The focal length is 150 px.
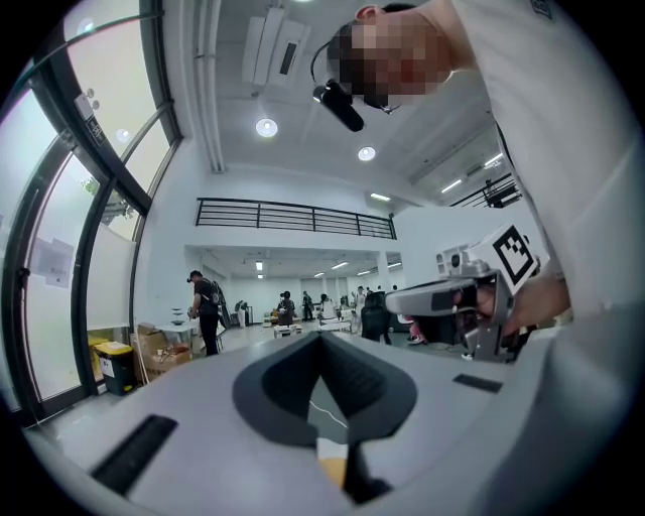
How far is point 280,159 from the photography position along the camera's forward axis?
4067 mm

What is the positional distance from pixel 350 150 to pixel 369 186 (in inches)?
58.70

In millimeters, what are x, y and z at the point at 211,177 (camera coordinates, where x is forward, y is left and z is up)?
(3369, 3038, 2237)

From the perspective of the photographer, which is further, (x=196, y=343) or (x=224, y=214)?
(x=224, y=214)

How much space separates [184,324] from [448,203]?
11327mm

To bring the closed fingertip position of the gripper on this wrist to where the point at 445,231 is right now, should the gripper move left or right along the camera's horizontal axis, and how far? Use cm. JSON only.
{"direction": "right", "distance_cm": 327.8}

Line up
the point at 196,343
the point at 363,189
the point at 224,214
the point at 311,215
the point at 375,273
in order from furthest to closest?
1. the point at 375,273
2. the point at 363,189
3. the point at 311,215
4. the point at 224,214
5. the point at 196,343

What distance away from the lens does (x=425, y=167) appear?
539.4 centimetres

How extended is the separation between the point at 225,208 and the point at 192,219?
0.825m

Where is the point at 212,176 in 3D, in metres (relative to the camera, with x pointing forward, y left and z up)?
(3.384, 3.021, 2.273)

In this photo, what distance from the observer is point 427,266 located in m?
3.789

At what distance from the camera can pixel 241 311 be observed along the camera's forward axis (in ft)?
21.106

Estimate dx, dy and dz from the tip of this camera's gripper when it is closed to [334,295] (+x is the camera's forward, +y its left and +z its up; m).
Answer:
(7.236, -0.619, -1.775)

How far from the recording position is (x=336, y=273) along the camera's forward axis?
7244 millimetres

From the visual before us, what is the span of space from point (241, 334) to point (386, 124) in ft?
29.474

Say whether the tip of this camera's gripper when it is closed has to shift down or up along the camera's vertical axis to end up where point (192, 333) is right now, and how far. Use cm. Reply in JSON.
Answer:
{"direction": "down", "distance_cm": 139.5}

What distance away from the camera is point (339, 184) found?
16.339ft

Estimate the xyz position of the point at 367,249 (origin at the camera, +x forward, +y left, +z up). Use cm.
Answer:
(437.9, -135.8, 27.6)

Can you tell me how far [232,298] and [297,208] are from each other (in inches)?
213.98

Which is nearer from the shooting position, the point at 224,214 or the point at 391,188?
the point at 224,214

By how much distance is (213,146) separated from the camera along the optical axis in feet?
8.943

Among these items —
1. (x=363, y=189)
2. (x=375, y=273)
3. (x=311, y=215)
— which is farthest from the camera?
(x=375, y=273)

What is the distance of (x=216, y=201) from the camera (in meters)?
3.226

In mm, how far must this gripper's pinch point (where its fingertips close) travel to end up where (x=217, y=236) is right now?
3722

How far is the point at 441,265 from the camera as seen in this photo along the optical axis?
3.392m

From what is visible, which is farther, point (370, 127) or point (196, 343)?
point (370, 127)

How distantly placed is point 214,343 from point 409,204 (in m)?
8.477
